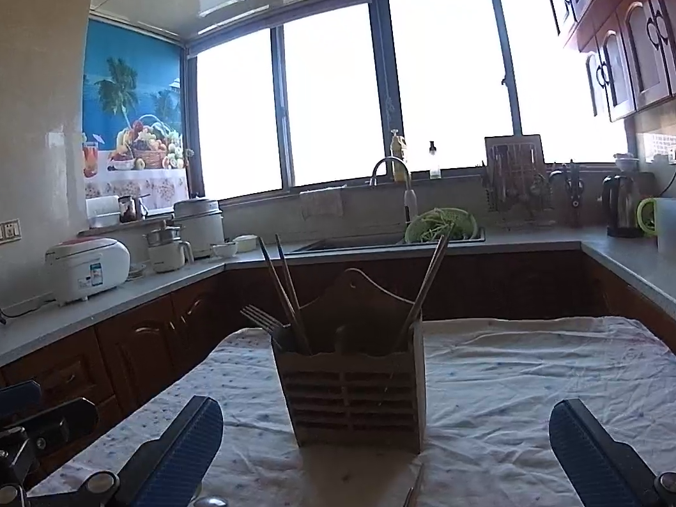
breadth of the wooden slatted utensil holder at (359,392): 152 millimetres
the rice cooker at (82,268) vs the chopstick at (437,263) closest: the chopstick
viewer distance to the wooden slatted utensil holder at (359,392): 384 millimetres
